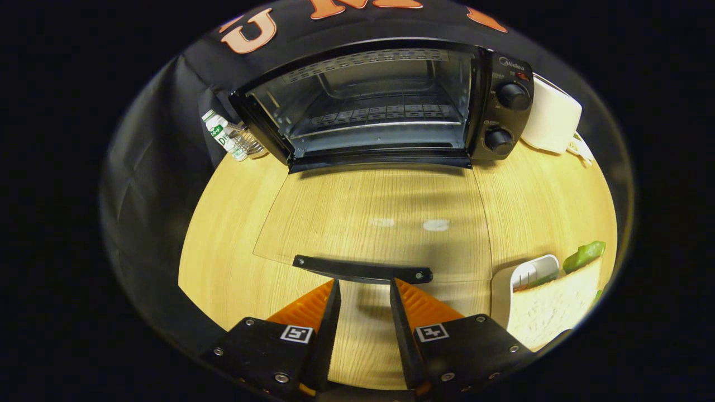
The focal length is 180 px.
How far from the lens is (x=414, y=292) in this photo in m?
0.11

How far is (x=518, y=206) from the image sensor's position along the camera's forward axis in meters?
0.17

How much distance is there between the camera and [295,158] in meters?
0.26

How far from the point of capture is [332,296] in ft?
0.37

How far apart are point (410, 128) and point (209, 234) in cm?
45.9

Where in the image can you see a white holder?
(530, 274)

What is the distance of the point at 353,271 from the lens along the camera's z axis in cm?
14.3

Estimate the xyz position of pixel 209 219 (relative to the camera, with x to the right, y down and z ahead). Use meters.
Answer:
(-0.365, 0.031, 0.319)

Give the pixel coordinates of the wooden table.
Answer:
[224, 223]

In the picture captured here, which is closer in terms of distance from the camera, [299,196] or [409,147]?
[409,147]

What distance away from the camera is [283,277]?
208 millimetres

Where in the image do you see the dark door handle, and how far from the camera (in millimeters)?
(363, 269), 143 millimeters

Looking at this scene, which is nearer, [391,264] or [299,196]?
[391,264]

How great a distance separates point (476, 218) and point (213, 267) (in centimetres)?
44.7

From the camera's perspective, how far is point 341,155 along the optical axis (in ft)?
0.79

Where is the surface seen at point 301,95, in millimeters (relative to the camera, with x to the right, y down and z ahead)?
(-103, -216, 238)

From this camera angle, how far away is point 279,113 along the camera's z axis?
0.675ft

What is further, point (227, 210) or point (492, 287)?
point (227, 210)

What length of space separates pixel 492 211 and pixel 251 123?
326 mm

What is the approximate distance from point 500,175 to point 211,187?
64.3 centimetres
